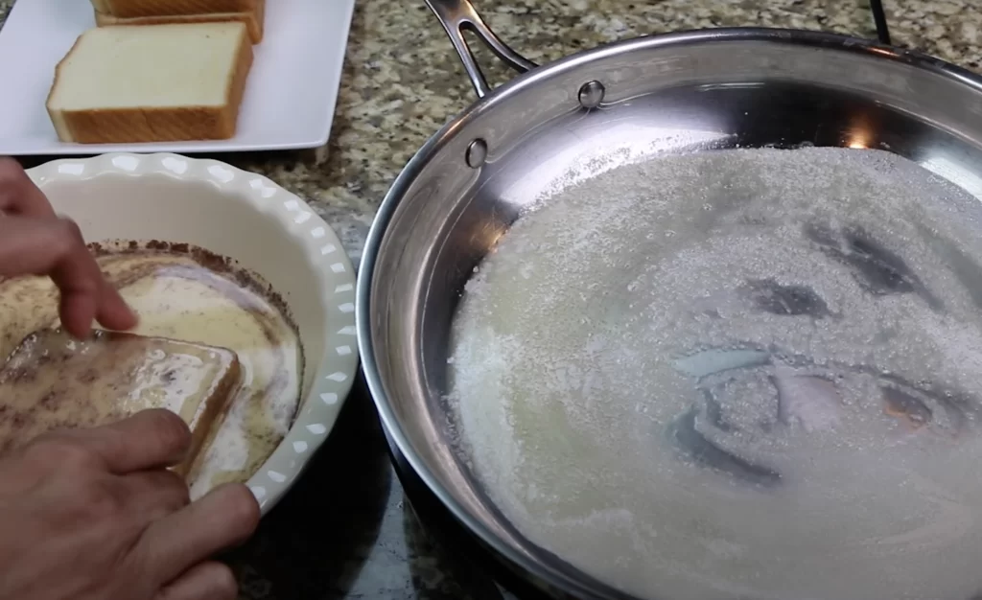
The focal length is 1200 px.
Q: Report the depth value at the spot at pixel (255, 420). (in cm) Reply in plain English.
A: That's 61.1 centimeters.
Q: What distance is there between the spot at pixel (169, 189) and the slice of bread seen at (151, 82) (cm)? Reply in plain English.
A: That's roughly 11.7 centimeters.
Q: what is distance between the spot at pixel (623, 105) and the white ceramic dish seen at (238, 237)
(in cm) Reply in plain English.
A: Roughly 22.8 centimeters in a straight line.
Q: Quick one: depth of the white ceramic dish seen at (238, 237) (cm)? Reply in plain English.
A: 66.7 centimeters from the camera.
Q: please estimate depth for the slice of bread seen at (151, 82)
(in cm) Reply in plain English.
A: The slice of bread seen at (151, 82) sits about 75.4 centimeters away.
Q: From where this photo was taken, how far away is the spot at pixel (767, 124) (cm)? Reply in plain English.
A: About 67.0 centimeters from the camera.
